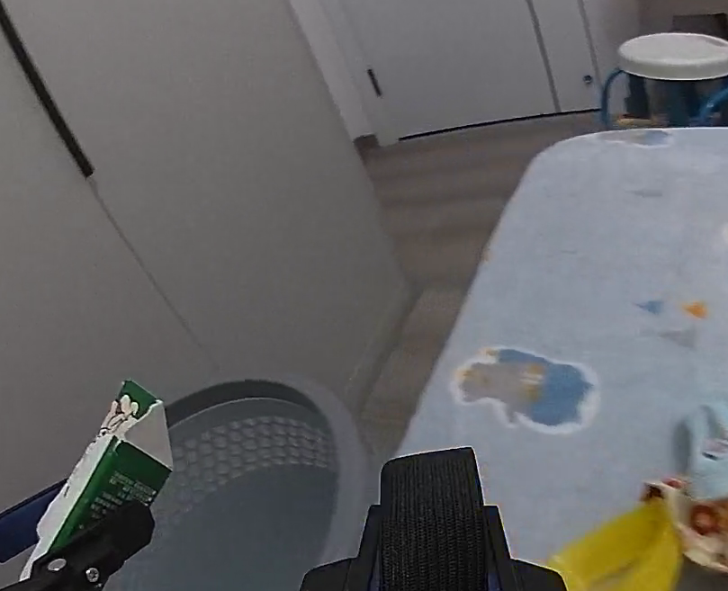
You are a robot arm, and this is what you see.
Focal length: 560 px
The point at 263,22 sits 83.0 cm from the camera.
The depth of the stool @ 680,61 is 87.8 cm.
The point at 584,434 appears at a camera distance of 26.1 cm.
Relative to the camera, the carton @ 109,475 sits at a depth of 18.0 cm.
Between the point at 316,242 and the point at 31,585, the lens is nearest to the point at 31,585.
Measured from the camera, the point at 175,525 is 42.6 cm away.
